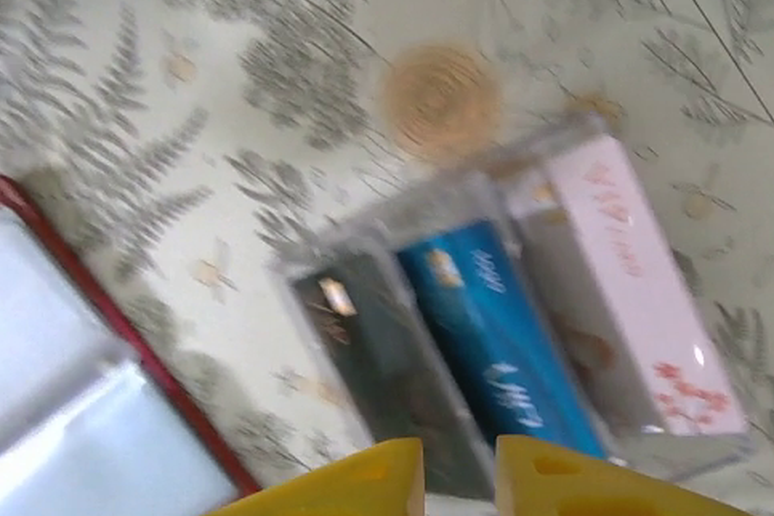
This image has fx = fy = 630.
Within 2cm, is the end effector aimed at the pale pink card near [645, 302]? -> no
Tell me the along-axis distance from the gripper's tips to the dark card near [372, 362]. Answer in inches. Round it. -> about 4in
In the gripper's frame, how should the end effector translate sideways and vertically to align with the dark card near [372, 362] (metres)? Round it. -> 0.03m to the left and 0.05m down
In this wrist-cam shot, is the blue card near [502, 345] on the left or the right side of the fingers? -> right
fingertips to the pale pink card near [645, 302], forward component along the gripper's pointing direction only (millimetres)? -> about 73mm
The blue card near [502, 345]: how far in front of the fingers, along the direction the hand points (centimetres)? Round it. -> about 8cm
